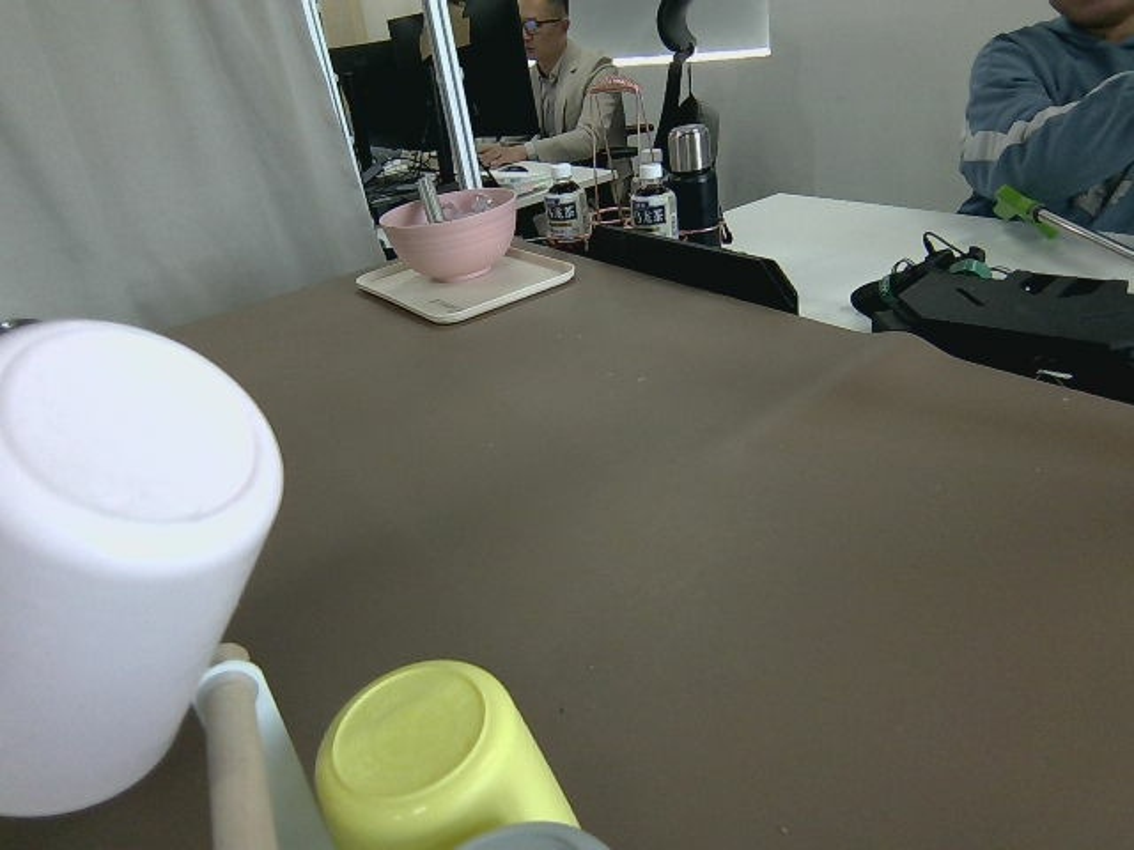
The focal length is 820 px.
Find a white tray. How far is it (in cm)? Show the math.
Position in the image: (521, 273)
Edge pixels: (379, 297), (573, 275)
Apparent span = sqrt((573 - 379)^2 + (297 - 275)^2) = 195 px
Actual span ≈ 27.4 cm
Distance = focal length * actual span / apparent span = 820 * 27.4 / 195 = 115.2 cm
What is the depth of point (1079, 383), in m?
0.68
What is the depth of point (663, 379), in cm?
77.9
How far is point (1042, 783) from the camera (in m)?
0.36
